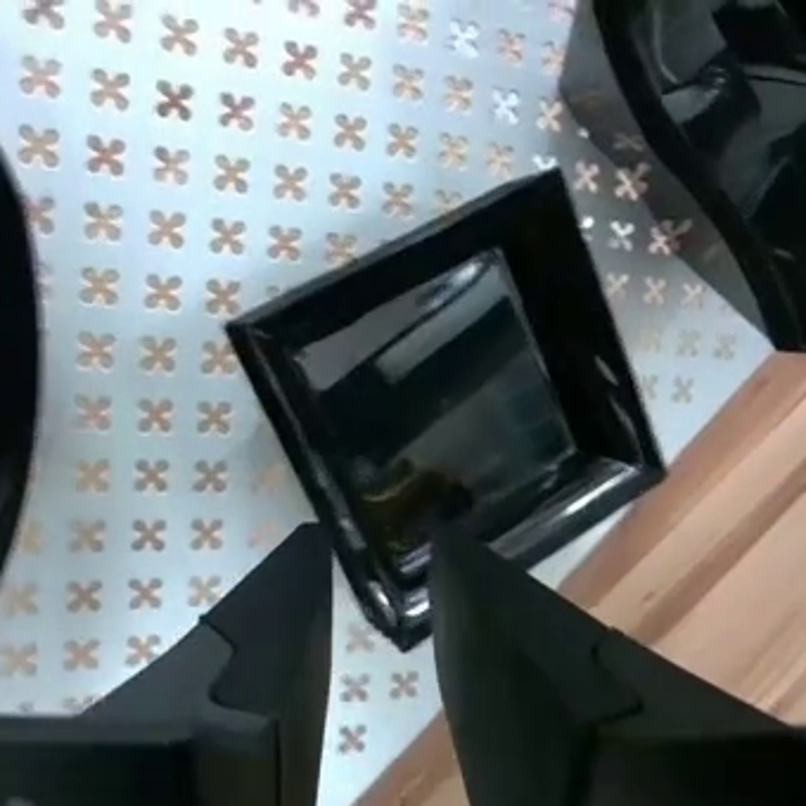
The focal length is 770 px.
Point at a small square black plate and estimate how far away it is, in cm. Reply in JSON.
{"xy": [439, 368], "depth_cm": 13.6}
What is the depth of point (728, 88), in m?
0.171
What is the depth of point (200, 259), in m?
0.142
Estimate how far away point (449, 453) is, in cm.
13.8
